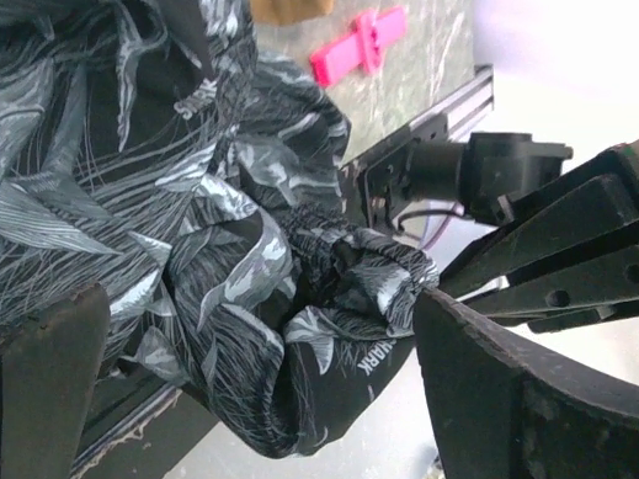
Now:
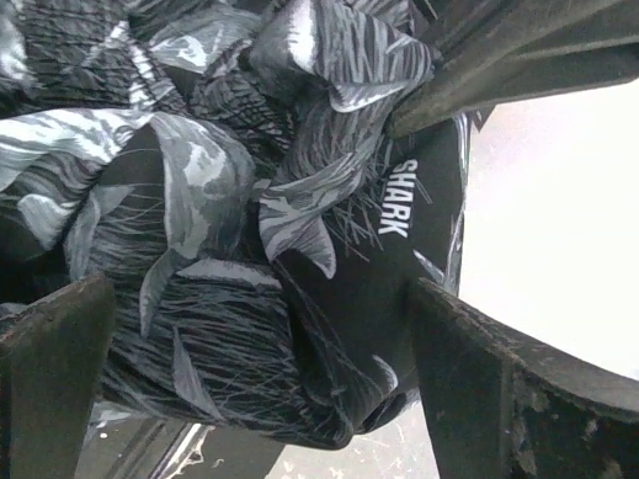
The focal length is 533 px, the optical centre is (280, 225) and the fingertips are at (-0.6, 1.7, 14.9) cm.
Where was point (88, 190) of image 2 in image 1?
[211, 225]
